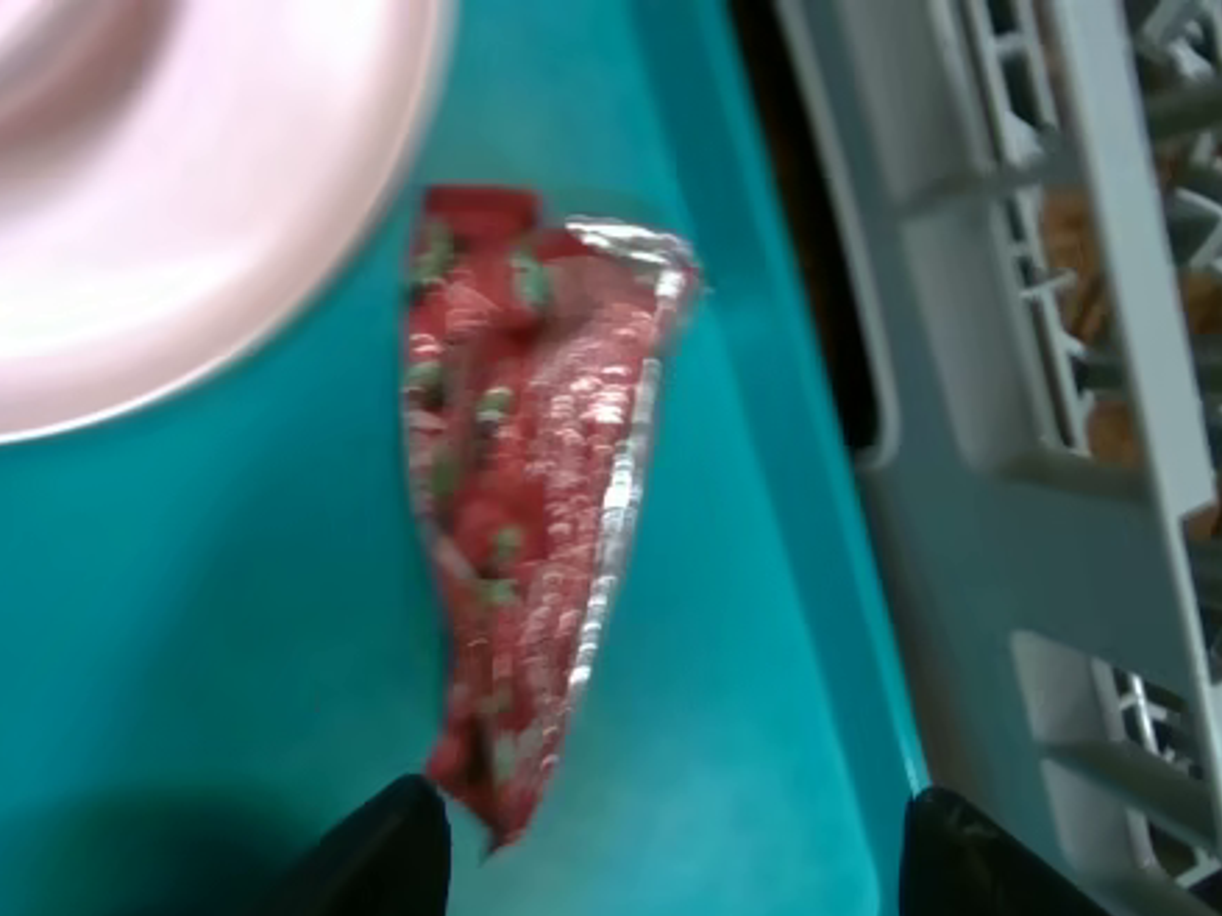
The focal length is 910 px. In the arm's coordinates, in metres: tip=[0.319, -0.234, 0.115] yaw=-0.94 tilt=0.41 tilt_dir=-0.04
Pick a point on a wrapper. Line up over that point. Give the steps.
Wrapper: at (549, 304)
Going straight down, the gripper lands at: (559, 613)
Offset right in the image ≈ -0.001 m
Offset up in the image ≈ 0.060 m
Image right, in the arm's axes = (cos(yaw), sin(yaw)) = (cos(-0.94), sin(-0.94)) = (0.590, -0.808)
Image up, in the arm's axes = (-sin(yaw), cos(yaw)) = (0.808, 0.590)
Move = offset right × image right + offset up × image up = -0.001 × (0.590, -0.808) + 0.060 × (0.808, 0.590) = (0.048, 0.036) m
New position = tip + move = (0.319, -0.234) + (0.048, 0.036) = (0.367, -0.198) m
Length of the move = √(0.048² + 0.036²) = 0.060 m
Lined up to begin with (within 0.02 m)? 0.060 ≥ 0.02, so no
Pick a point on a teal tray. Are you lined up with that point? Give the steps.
Teal tray: at (115, 650)
Going straight down, the gripper lands at: (559, 613)
Offset right in the image ≈ -0.090 m
Offset up in the image ≈ -0.011 m
Image right, in the arm's axes = (cos(yaw), sin(yaw)) = (cos(-0.94), sin(-0.94)) = (0.590, -0.808)
Image up, in the arm's axes = (-sin(yaw), cos(yaw)) = (0.808, 0.590)
Move = offset right × image right + offset up × image up = -0.090 × (0.590, -0.808) + (-0.011) × (0.808, 0.590) = (-0.062, 0.066) m
New position = tip + move = (0.319, -0.234) + (-0.062, 0.066) = (0.257, -0.168) m
Length of the move = √((-0.062)² + 0.066²) = 0.091 m
Lined up (within 0.02 m)? 0.091 ≥ 0.02, so no
